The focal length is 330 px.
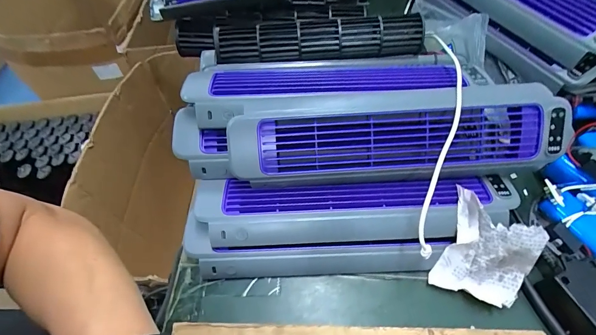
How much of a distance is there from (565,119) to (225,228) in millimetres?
314

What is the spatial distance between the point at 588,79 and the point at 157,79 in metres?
0.843

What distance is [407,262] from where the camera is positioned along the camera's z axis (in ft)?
1.026

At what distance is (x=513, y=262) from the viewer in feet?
0.934

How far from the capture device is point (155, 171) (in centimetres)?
104.1

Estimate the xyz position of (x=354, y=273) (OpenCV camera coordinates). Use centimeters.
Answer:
(5.5, 10.3, 31.7)

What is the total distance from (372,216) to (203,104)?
7.29 inches

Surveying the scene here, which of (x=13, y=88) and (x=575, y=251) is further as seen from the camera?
(x=13, y=88)

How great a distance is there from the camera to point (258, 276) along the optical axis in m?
0.312

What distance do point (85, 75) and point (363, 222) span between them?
45.93 inches

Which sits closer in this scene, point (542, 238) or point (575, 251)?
point (542, 238)

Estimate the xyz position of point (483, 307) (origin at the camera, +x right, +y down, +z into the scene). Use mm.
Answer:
(169, 128, 299)

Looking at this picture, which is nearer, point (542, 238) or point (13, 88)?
point (542, 238)

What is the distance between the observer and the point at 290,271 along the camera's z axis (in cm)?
31.1

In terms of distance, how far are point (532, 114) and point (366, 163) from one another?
0.496 feet

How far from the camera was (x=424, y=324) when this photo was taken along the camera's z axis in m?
0.291

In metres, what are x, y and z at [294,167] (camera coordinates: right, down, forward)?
(-0.003, 0.000, 0.293)

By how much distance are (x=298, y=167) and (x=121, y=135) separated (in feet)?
2.685

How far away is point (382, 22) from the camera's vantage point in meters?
0.351

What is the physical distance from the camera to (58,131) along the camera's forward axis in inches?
36.94

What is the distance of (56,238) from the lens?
9.71 inches

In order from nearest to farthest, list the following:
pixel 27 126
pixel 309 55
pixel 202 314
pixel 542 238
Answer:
pixel 542 238
pixel 202 314
pixel 309 55
pixel 27 126

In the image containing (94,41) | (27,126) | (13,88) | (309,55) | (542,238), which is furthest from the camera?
(13,88)
